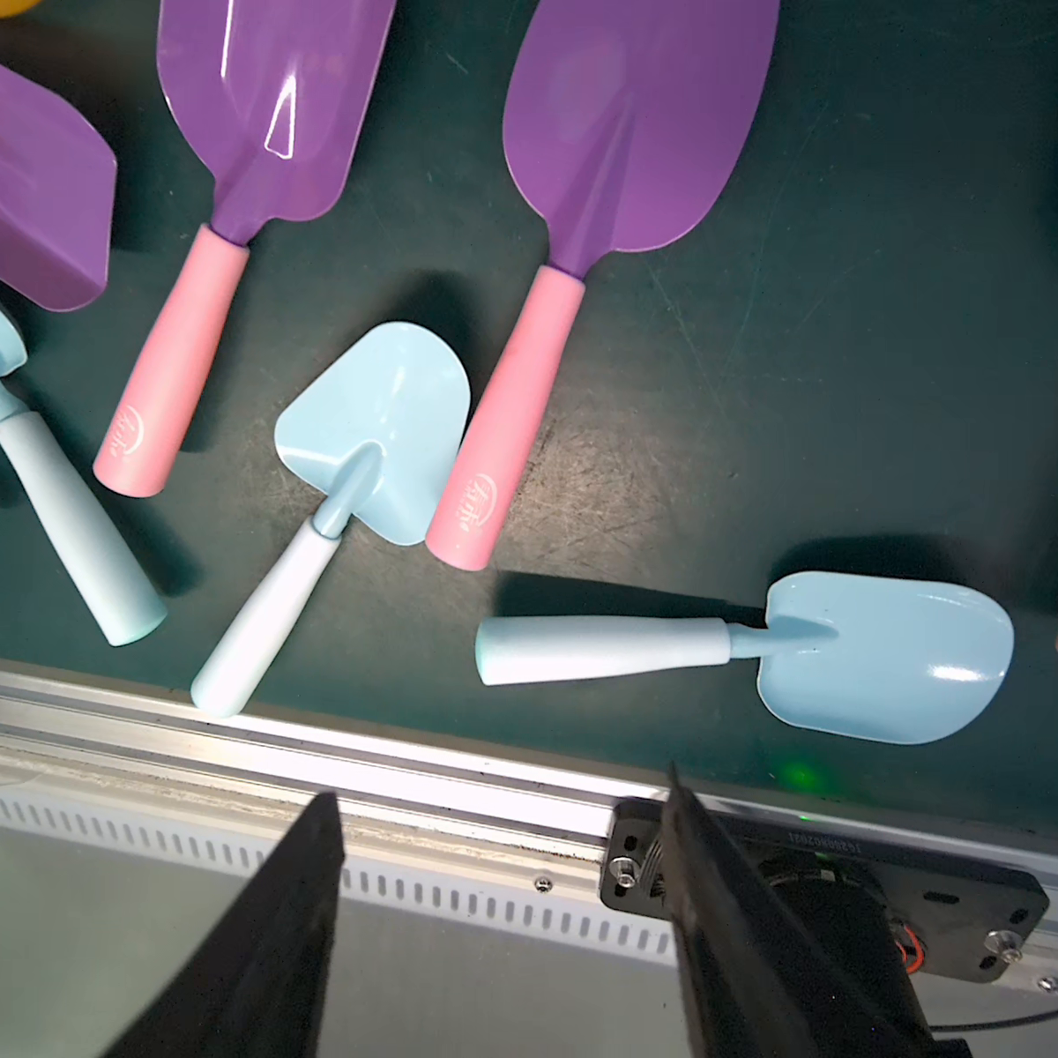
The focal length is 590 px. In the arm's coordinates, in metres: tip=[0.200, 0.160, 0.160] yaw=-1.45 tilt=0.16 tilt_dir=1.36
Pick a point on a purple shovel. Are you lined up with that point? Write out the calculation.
Purple shovel: at (634, 93)
Where the gripper would land: (554, 473)
Offset right in the image ≈ 0.017 m
Offset up in the image ≈ 0.118 m
Image right, in the arm's axes = (cos(yaw), sin(yaw)) = (cos(-1.45), sin(-1.45)) = (0.121, -0.993)
Image up, in the arm's axes = (-sin(yaw), cos(yaw)) = (0.993, 0.121)
Move = offset right × image right + offset up × image up = 0.017 × (0.121, -0.993) + 0.118 × (0.993, 0.121) = (0.119, -0.003) m
Goal = tip + move = (0.200, 0.160) + (0.119, -0.003) = (0.319, 0.157) m
Length of the move = √(0.119² + (-0.003)²) = 0.119 m
Lined up (within 0.02 m)? 0.119 ≥ 0.02, so no
